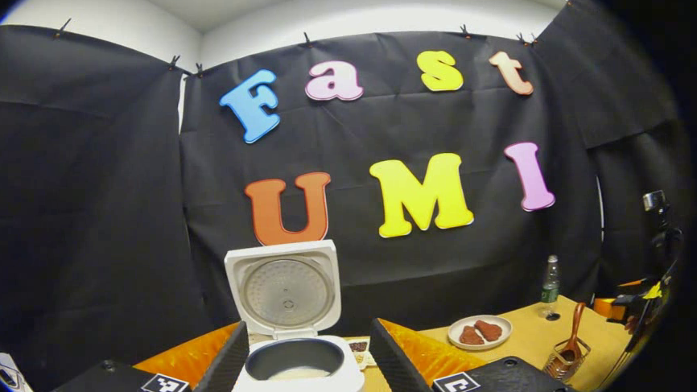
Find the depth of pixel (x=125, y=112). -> 653mm
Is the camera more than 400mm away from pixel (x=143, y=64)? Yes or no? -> yes
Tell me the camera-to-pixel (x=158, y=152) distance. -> 805mm
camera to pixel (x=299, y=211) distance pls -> 943mm
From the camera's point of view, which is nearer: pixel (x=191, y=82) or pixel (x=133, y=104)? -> pixel (x=133, y=104)
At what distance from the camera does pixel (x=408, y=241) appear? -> 908mm
